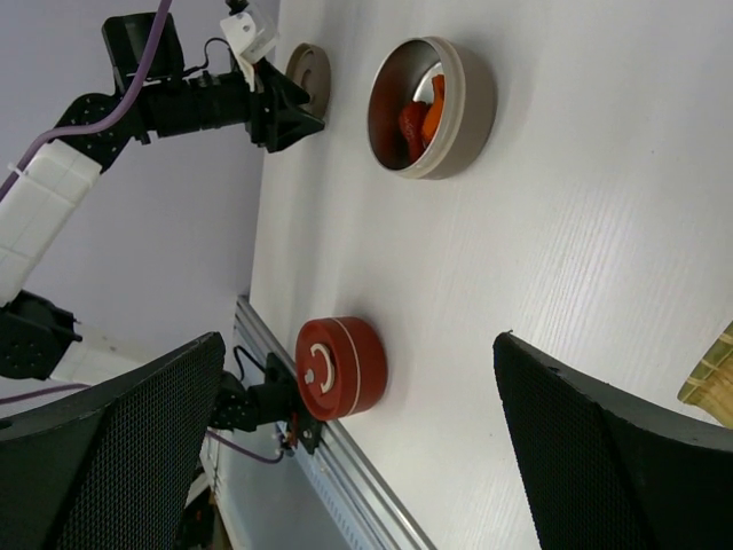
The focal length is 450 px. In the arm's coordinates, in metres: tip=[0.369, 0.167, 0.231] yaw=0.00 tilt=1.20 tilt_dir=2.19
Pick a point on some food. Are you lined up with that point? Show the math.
Food: pixel (414, 114)
Spot straight below the gripper: (652, 312)
Gap right in the picture ≈ -0.193 m
Gap up in the picture ≈ 0.169 m
Picture right, in the arm's axes = (cos(yaw), sin(yaw)) = (cos(0.00), sin(0.00)) = (1.000, 0.000)
Picture up, in the arm's axes = (-sin(yaw), cos(yaw)) = (0.000, 1.000)
Move = gap right * picture right + gap up * picture up = -0.193 * (1.000, 0.000) + 0.169 * (0.000, 1.000) = (-0.193, 0.169) m
Target = tip + move = (0.369, 0.167) + (-0.193, 0.169) = (0.176, 0.336) m
Distance to move = sqrt((-0.193)^2 + 0.169^2) = 0.257 m
Lined up (within 0.02 m)? 0.257 >= 0.02, so no
